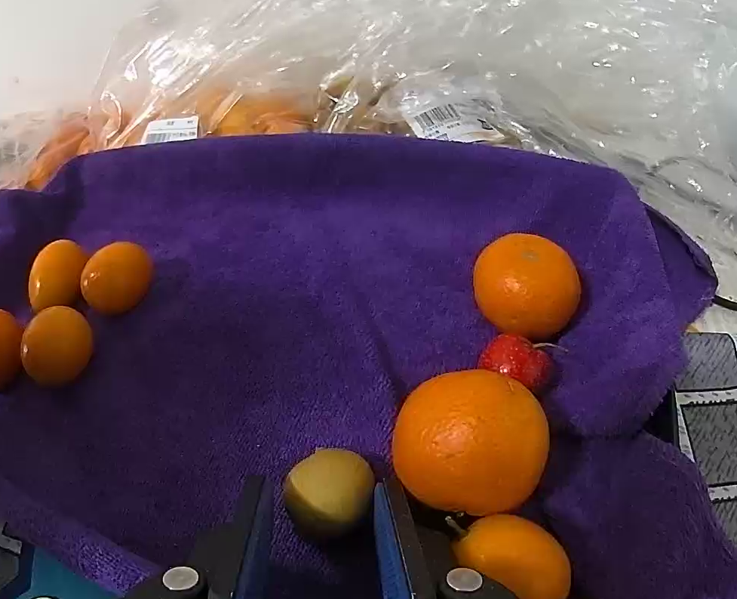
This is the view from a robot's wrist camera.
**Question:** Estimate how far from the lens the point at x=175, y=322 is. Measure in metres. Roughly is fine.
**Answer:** Somewhere near 0.18 m.

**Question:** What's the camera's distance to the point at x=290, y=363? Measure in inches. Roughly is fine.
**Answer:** Maybe 6 in.

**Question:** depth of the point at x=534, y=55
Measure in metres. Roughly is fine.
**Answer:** Depth: 0.24 m.

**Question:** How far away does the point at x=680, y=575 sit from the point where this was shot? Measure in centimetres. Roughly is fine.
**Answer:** Around 7 cm.

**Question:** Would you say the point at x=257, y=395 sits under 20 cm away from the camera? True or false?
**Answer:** True

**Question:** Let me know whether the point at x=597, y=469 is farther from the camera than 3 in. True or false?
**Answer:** True

